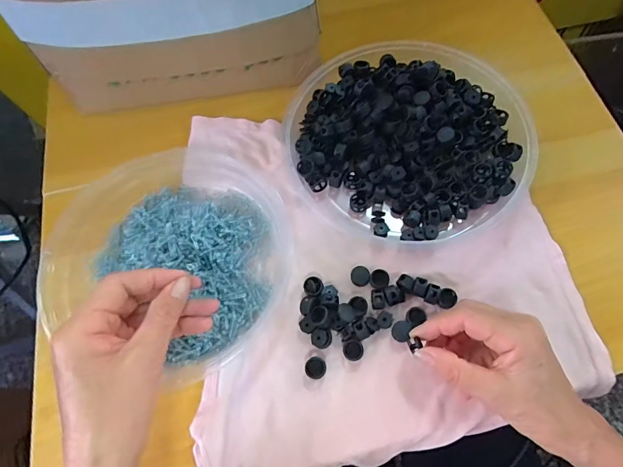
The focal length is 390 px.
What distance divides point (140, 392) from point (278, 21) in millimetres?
322

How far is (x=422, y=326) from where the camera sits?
0.299m

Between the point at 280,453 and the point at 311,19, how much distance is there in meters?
0.377

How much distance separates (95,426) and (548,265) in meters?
0.353

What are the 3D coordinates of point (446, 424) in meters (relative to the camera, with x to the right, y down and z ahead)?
(0.107, 0.150, 0.301)

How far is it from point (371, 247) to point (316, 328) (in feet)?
0.291

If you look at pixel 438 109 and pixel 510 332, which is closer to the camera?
pixel 510 332

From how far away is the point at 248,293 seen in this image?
345 mm

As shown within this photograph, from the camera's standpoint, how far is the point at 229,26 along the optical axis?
1.181 ft

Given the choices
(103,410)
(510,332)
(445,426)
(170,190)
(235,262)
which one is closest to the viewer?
(103,410)

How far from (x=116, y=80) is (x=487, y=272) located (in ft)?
1.318

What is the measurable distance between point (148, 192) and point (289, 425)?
0.812 feet

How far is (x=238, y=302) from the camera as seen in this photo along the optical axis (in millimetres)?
341

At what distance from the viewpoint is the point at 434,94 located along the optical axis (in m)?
0.384

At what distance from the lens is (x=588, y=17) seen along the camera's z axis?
71.8cm

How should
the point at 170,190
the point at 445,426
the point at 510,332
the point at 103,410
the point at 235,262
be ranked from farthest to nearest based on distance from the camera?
the point at 170,190, the point at 235,262, the point at 445,426, the point at 510,332, the point at 103,410

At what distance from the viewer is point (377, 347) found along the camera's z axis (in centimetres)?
32.8

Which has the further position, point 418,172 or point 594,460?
point 418,172

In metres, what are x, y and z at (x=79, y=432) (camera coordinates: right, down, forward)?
(-0.128, 0.111, 0.234)

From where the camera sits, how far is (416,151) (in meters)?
0.365

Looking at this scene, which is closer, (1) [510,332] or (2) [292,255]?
(1) [510,332]

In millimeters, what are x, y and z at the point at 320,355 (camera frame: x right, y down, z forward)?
(9, 102, 332)

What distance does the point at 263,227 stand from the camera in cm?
37.0
